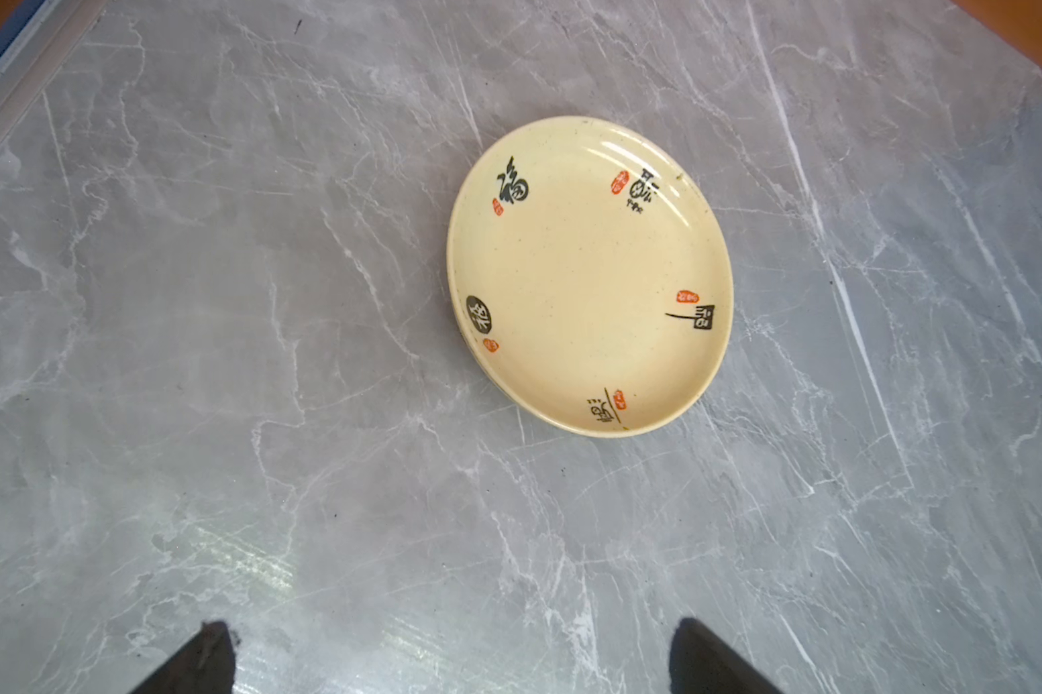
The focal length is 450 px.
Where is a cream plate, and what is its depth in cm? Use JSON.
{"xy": [588, 259], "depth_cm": 23.8}
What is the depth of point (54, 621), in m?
0.18
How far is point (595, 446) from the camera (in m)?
0.23
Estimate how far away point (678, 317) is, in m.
0.24
